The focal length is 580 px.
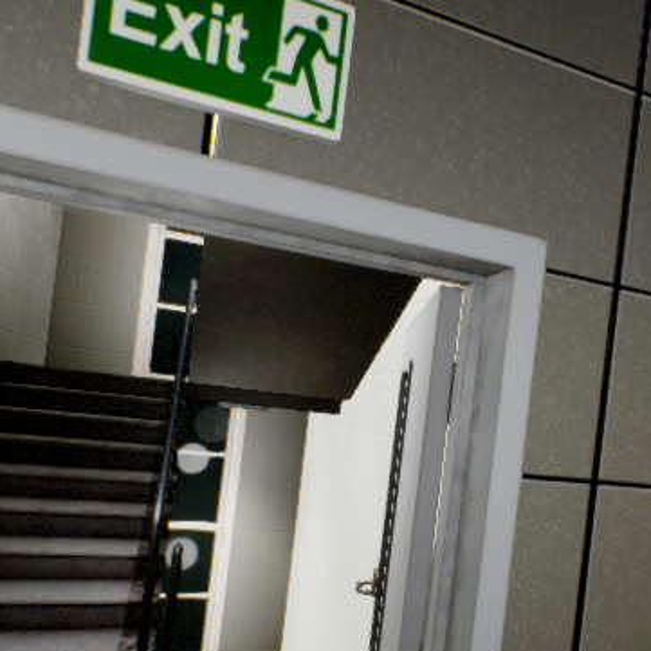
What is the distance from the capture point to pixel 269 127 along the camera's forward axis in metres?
1.24

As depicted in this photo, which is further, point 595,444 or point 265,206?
point 595,444

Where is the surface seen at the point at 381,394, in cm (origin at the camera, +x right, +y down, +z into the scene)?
(48, 59, 471)

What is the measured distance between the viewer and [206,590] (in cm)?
713

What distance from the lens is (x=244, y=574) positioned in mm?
7067

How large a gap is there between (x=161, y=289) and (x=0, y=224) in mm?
2450

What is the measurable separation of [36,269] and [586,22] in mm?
5871

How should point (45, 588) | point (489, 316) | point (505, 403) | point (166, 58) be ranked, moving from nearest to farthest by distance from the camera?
point (166, 58) → point (505, 403) → point (489, 316) → point (45, 588)

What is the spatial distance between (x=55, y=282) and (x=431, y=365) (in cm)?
637

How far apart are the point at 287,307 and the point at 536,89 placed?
3193 mm

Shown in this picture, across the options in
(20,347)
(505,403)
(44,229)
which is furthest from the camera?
(44,229)

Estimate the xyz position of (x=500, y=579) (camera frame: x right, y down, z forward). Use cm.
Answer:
(41, 60, 125)

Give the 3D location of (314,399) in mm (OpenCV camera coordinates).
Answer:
(-83, 779, 5866)

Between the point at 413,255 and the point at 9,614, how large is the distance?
3.03 meters

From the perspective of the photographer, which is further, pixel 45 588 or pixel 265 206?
pixel 45 588

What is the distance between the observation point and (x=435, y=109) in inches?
52.8

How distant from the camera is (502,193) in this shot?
1.36m

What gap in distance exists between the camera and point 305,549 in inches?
258

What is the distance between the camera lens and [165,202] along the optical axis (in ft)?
4.15

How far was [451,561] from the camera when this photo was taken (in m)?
1.36

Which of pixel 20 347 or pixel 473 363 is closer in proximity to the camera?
pixel 473 363

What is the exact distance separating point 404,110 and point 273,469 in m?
6.44

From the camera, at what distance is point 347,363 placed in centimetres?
509
